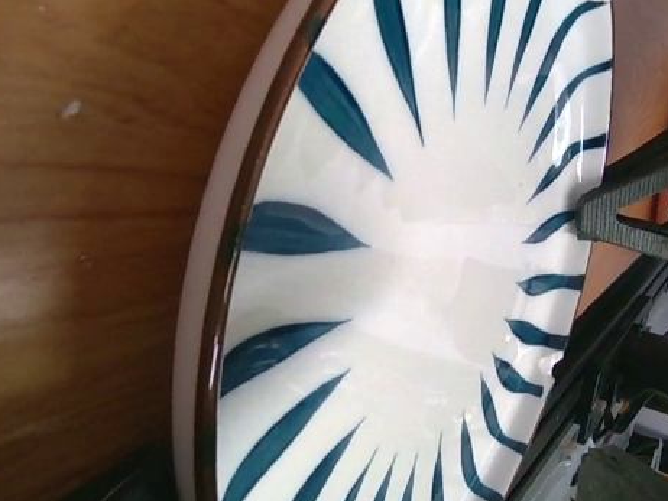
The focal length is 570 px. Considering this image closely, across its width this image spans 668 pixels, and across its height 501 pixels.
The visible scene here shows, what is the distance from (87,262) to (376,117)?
66 millimetres

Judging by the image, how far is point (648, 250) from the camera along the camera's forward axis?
8.65 inches

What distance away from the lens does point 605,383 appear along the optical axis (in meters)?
0.415

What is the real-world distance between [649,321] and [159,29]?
584 millimetres

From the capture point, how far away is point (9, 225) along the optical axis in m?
0.071

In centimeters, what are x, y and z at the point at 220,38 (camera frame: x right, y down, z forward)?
(-1.7, -3.2, 8.9)

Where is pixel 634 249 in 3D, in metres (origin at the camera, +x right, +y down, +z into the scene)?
(0.121, -0.001, 0.221)

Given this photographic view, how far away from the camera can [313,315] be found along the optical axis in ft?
0.392

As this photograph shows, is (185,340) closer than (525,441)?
Yes

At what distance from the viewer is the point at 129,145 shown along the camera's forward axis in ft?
0.266

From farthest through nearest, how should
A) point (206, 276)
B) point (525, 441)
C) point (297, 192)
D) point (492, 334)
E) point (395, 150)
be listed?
1. point (525, 441)
2. point (492, 334)
3. point (395, 150)
4. point (297, 192)
5. point (206, 276)

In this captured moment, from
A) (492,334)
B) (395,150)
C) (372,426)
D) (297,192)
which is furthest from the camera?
(492,334)

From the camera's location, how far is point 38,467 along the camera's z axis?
0.081 meters

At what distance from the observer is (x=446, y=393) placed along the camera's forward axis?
18.2 cm

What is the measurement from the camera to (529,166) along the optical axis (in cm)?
19.0

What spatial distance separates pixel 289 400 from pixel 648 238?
17.1cm

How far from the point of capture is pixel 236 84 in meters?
0.093

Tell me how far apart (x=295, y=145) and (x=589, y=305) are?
0.337 meters

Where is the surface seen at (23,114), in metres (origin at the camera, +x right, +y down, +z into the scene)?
(-0.037, -0.016, 0.069)

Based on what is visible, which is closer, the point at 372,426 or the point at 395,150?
the point at 395,150

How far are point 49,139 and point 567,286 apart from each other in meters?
0.211

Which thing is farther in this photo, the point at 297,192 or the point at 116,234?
the point at 297,192
